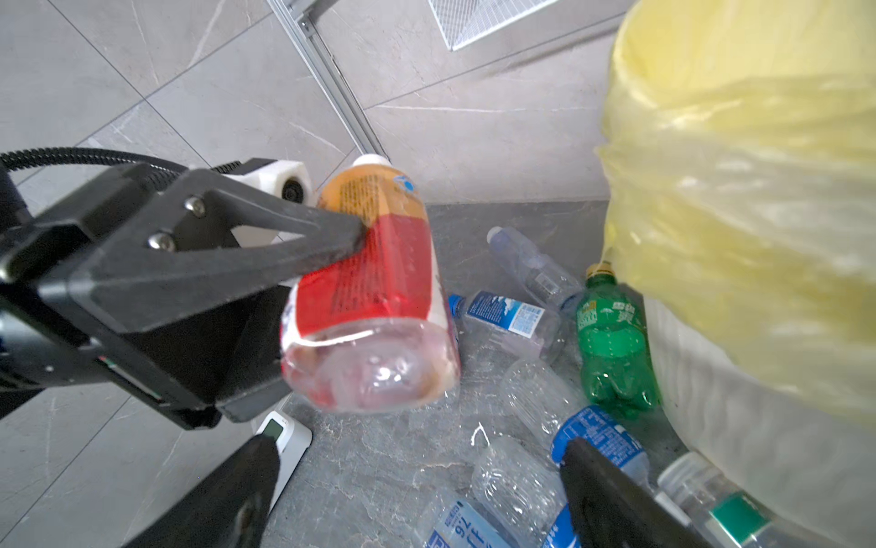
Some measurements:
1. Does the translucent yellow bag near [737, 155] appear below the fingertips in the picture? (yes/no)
No.
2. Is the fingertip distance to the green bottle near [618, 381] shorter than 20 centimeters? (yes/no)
No.
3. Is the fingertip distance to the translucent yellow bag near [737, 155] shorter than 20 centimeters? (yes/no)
Yes.
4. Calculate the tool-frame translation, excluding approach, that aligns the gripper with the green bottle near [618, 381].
Right 18.4 centimeters and down 11.9 centimeters.
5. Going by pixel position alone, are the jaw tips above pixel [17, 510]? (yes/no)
Yes.
